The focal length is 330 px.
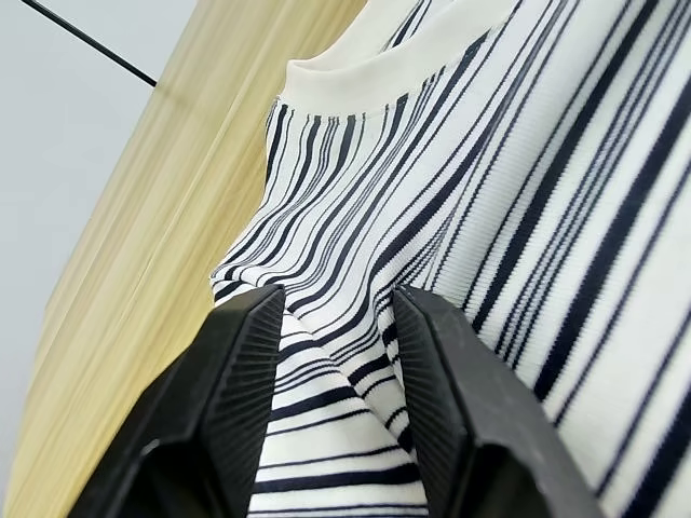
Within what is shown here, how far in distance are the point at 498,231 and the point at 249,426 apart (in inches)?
2.93

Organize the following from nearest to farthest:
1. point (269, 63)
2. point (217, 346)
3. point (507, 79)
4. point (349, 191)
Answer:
point (217, 346), point (507, 79), point (349, 191), point (269, 63)

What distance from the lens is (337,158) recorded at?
0.531ft

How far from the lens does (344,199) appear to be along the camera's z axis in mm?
147

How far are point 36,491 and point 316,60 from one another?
45.4cm

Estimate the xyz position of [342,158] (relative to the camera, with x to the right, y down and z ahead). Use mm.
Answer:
(-3, -59, 159)

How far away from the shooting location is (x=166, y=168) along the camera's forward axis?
1.153 ft

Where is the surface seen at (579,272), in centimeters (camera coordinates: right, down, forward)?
(4.9, -0.1, 7.0)

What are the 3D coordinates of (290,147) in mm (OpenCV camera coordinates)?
(-33, -77, 191)

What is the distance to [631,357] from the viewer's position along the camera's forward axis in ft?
0.20

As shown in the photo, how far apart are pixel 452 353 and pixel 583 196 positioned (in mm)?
47

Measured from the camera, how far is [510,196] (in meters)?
0.08

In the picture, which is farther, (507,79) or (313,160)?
(313,160)

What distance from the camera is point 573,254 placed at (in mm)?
71

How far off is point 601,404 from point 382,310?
6.0 cm

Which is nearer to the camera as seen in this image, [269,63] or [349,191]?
[349,191]

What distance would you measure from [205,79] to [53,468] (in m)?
0.41

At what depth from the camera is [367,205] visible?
13.3 centimetres

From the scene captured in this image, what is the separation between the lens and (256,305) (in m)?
0.08

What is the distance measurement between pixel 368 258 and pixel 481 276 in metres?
0.05

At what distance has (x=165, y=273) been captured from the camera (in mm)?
253

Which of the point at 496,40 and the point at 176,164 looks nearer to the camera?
the point at 496,40

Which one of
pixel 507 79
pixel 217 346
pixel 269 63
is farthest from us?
pixel 269 63
